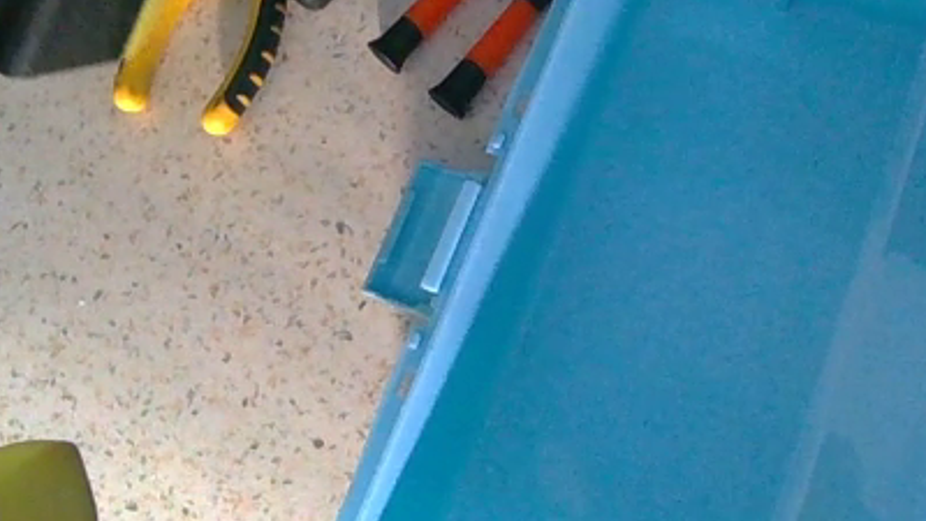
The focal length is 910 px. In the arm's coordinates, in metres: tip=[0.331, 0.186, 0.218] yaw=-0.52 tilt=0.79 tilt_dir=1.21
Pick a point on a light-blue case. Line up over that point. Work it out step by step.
Light-blue case: at (707, 350)
Where the gripper would land: (638, 463)
Offset right in the image ≈ 0.023 m
Offset up in the image ≈ 0.034 m
Image right, in the arm's axes = (cos(yaw), sin(yaw)) = (cos(-0.52), sin(-0.52)) = (0.868, -0.497)
Image up, in the arm's axes = (-sin(yaw), cos(yaw)) = (0.497, 0.868)
Move = offset right * image right + offset up * image up = 0.023 * (0.868, -0.497) + 0.034 * (0.497, 0.868) = (0.037, 0.018) m
Target = tip + move = (0.331, 0.186) + (0.037, 0.018) = (0.368, 0.204) m
Length of the move = sqrt(0.037^2 + 0.018^2) = 0.041 m
Lined up to begin with (within 0.02 m)? 0.041 >= 0.02, so no
